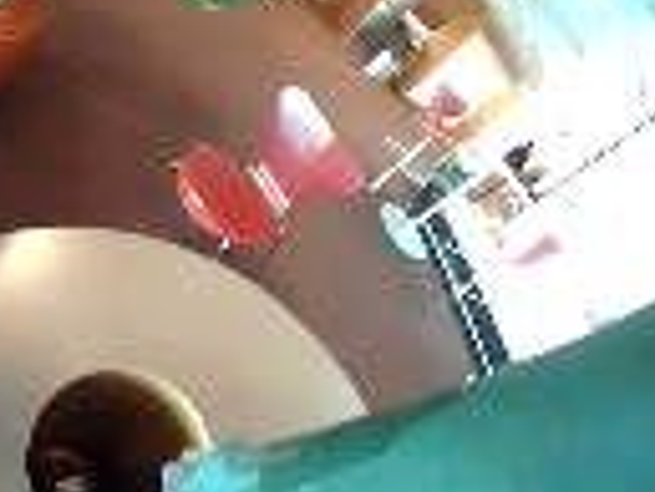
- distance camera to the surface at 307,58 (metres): 4.54
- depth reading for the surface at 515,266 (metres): 2.72
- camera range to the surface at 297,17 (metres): 5.64
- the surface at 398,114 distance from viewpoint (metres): 6.04
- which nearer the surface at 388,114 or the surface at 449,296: surface at 449,296
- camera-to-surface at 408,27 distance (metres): 6.03
